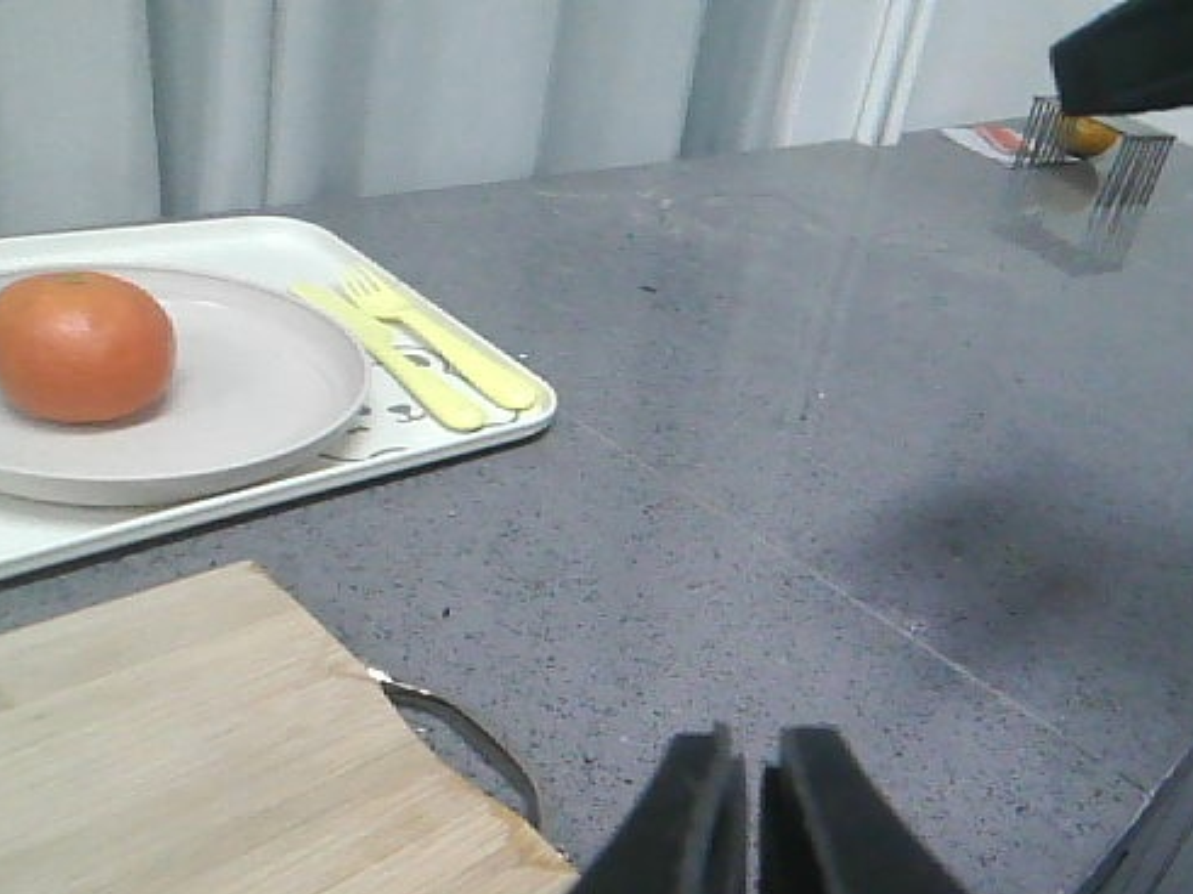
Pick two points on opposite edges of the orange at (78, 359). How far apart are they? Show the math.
True size ≈ 6.3 cm
Opposite edges: (78, 273), (78, 426)
Apparent size = 426 − 273 = 153 px
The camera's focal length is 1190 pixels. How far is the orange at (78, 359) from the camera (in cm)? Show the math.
Distance from the camera = focal length × true size ÷ apparent size = 1190 × 6.3 ÷ 153 = 49.0 cm
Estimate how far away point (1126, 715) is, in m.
0.513
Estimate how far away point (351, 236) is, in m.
0.756
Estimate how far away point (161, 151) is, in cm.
72.4
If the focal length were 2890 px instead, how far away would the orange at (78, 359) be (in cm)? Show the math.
Distance from the camera = focal length × true size ÷ apparent size = 2890 × 6.3 ÷ 153 = 119.0 cm
